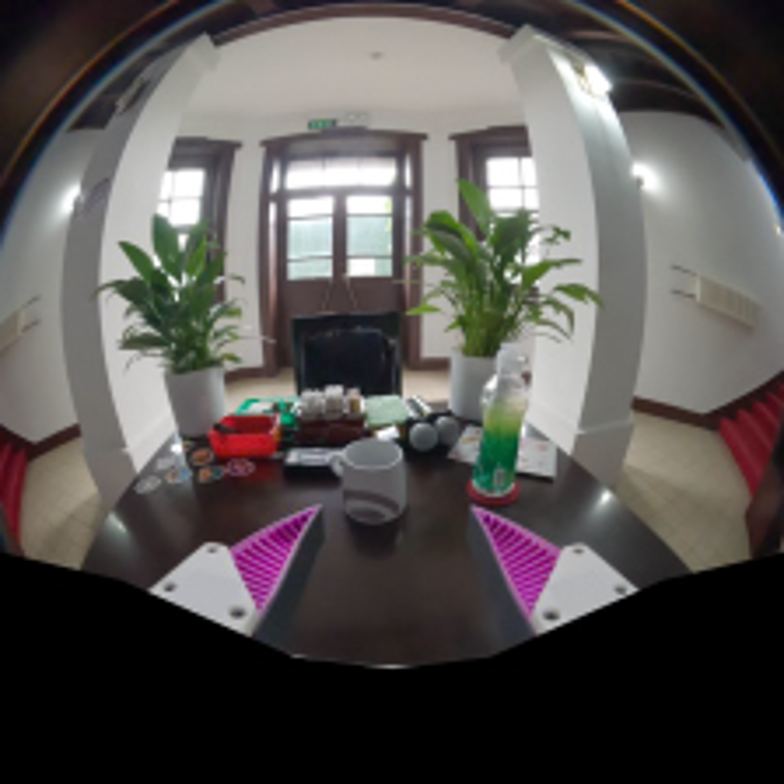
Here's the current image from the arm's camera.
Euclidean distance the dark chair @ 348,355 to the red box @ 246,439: 60.1 cm
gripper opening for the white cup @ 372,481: 8.4 cm
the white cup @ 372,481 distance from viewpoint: 37.9 cm
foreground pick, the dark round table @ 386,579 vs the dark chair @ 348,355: The dark round table
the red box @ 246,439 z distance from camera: 53.2 cm
